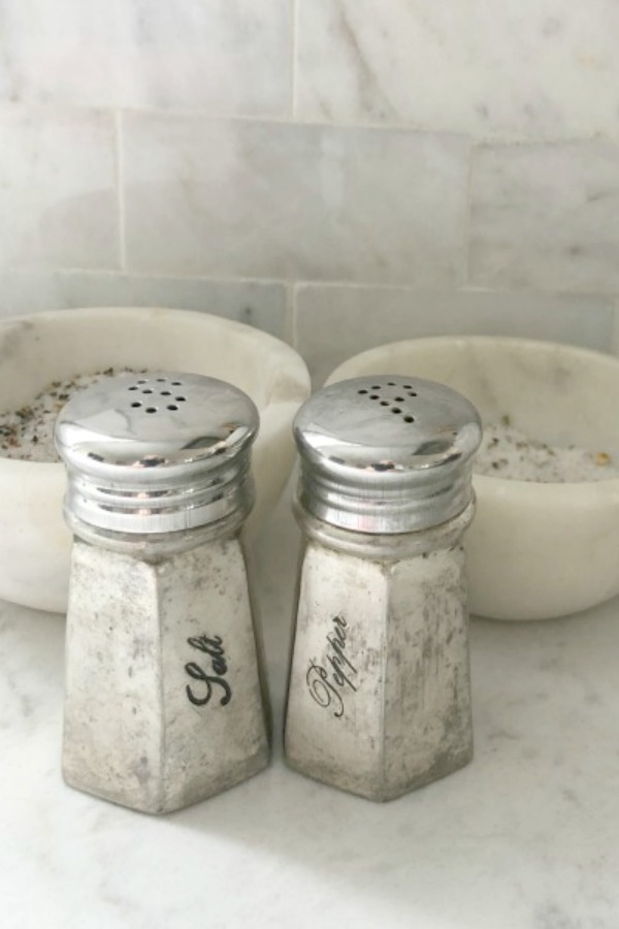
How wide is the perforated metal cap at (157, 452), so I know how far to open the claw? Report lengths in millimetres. about 42 millimetres
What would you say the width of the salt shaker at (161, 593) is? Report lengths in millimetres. about 40 millimetres
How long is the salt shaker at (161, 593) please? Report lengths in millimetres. about 99 millimetres
